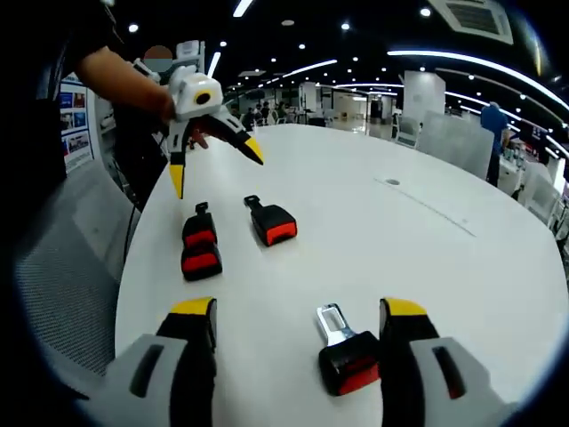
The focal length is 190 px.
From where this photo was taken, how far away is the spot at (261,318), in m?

Depth: 0.166 meters.

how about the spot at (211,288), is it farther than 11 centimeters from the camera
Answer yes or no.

yes

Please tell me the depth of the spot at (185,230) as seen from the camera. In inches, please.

It's about 9.2 inches away.

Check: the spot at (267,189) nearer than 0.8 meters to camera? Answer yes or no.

yes

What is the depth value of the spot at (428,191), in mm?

I'd say 394 millimeters.

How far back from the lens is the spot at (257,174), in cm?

Somewhere near 49.5 centimeters.

